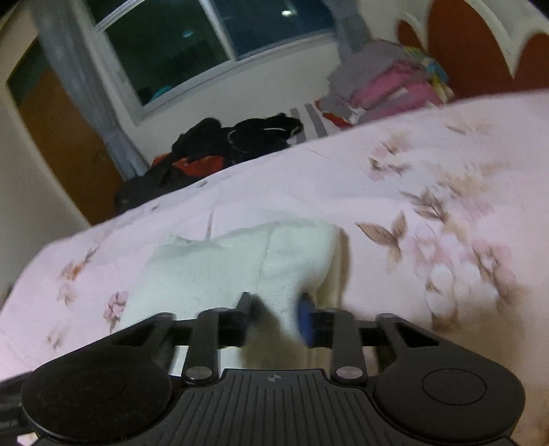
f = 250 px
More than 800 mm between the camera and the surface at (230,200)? No
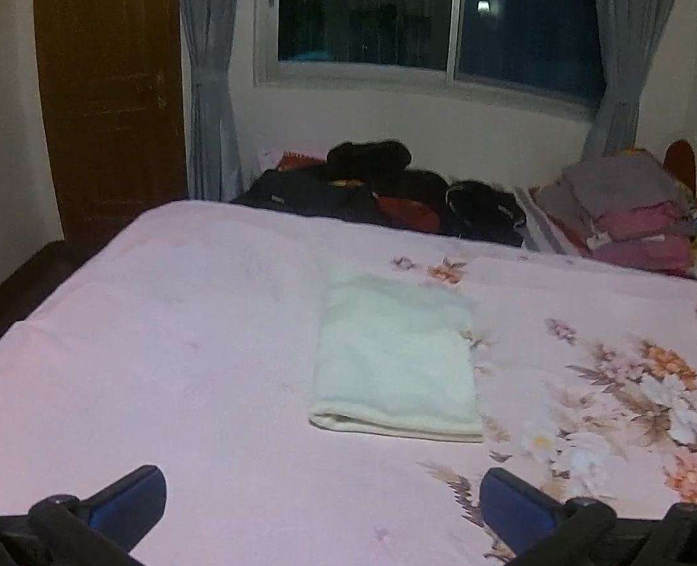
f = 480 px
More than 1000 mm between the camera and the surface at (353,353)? No
